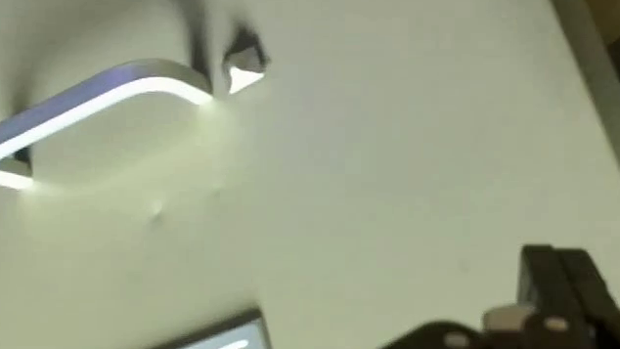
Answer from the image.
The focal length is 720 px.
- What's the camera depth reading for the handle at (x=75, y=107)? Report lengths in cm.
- 26.9 centimetres
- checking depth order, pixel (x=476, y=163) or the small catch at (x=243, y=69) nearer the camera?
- pixel (x=476, y=163)
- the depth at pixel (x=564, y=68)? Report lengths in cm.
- 22.6 centimetres
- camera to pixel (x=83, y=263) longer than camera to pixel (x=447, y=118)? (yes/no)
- yes
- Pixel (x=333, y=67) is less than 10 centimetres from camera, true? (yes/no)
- no
